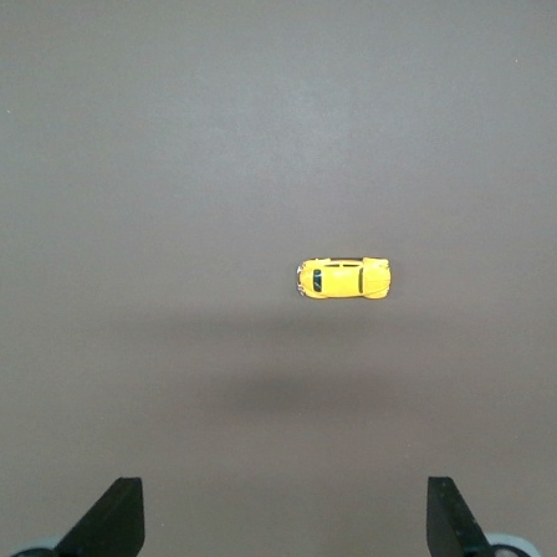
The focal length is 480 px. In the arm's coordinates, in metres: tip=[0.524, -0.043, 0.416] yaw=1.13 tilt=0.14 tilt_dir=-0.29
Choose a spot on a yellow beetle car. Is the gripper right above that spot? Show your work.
Yellow beetle car: pixel (322, 277)
Spot straight below the gripper: (300, 277)
Error right in the picture ≈ 0.026 m
Error up in the picture ≈ 0.001 m
Picture right, in the arm's axes = (cos(yaw), sin(yaw)) = (cos(1.13), sin(1.13)) = (0.427, 0.904)
Picture up, in the arm's axes = (-sin(yaw), cos(yaw)) = (-0.904, 0.427)
Move = error right × picture right + error up × picture up = 0.026 × (0.427, 0.904) + 0.001 × (-0.904, 0.427) = (0.010, 0.024) m
Goal = tip + move = (0.524, -0.043) + (0.010, 0.024) = (0.534, -0.019) m
Length of the move = √(0.010² + 0.024²) = 0.026 m
Lined up (within 0.02 m)? 0.026 ≥ 0.02, so no
